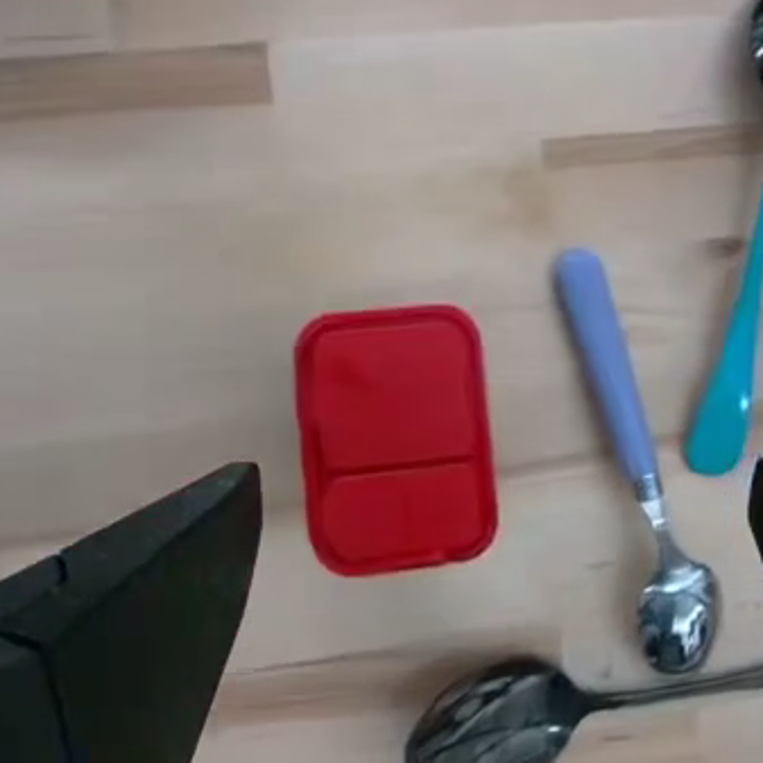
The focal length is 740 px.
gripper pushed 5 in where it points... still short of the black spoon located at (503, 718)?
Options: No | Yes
No
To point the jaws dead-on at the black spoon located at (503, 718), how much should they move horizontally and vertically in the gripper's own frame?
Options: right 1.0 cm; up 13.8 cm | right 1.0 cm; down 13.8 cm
right 1.0 cm; down 13.8 cm
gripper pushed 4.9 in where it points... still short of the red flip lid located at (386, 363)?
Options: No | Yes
No
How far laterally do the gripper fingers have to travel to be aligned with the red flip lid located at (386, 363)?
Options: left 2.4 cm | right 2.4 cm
left 2.4 cm
